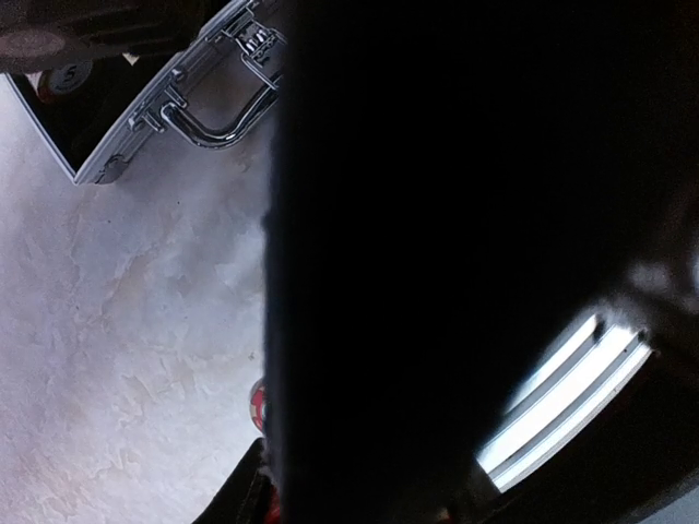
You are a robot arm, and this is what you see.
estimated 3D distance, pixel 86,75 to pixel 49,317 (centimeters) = 14.8
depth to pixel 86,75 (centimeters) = 14.8
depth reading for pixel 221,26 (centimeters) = 13.4
